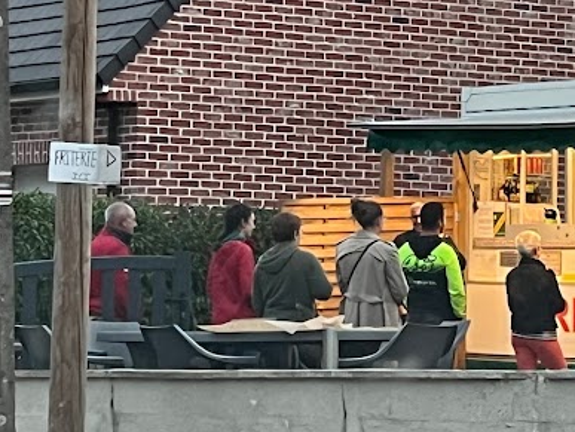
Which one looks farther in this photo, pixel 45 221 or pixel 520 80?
pixel 520 80

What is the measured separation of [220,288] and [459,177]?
534 cm

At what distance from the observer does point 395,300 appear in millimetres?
16193

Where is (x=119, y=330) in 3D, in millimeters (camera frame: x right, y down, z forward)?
(-1094, 745, 15119)

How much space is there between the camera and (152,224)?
20508 millimetres

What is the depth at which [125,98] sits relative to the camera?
2144 centimetres

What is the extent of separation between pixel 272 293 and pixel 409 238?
2100 mm

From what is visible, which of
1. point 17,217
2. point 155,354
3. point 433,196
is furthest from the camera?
point 433,196

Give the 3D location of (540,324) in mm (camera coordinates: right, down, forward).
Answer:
(1746, 750, 16018)

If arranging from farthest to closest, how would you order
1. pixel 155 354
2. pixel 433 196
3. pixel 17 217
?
pixel 433 196 → pixel 17 217 → pixel 155 354

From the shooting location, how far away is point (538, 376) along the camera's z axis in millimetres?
10605

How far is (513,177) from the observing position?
20921 mm

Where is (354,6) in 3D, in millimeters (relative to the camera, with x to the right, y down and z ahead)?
(675, -2115, 23315)

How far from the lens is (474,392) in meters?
10.9

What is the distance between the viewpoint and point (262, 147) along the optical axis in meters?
22.5

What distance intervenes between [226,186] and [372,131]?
179cm

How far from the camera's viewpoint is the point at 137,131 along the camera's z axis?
21576mm

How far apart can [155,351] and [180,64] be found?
844 cm

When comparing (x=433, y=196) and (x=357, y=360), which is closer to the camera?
(x=357, y=360)

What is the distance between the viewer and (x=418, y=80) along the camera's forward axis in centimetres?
2379

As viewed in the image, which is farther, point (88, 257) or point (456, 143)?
point (456, 143)

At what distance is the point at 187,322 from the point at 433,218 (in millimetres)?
1927

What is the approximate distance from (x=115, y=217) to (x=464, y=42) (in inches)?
313
